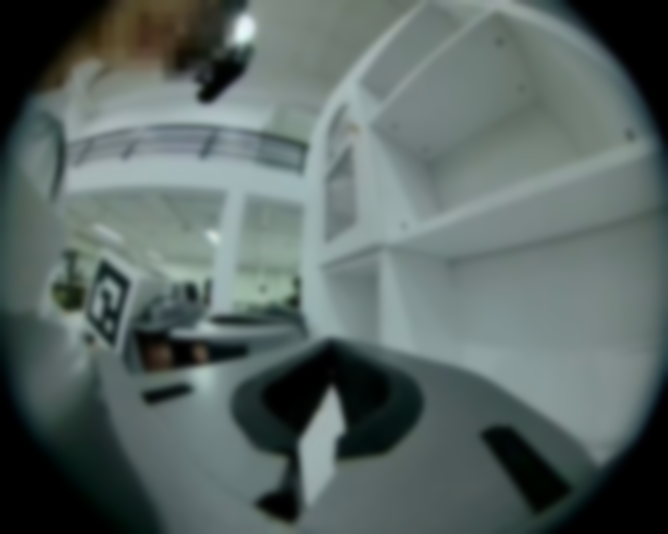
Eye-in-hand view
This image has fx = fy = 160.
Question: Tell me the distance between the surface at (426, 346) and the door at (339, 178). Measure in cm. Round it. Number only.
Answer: 49

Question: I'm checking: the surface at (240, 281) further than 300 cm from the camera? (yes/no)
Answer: Yes

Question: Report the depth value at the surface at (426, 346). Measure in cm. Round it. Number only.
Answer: 27

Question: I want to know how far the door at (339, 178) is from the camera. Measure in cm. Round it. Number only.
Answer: 44

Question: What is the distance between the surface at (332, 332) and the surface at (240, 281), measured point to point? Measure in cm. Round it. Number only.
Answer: 495

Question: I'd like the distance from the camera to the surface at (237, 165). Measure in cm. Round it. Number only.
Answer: 166

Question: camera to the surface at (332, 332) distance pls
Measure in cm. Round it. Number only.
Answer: 47

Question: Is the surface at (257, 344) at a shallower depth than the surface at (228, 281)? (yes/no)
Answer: Yes

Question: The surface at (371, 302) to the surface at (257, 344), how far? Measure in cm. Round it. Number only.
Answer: 50

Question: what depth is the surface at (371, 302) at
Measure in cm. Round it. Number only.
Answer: 55

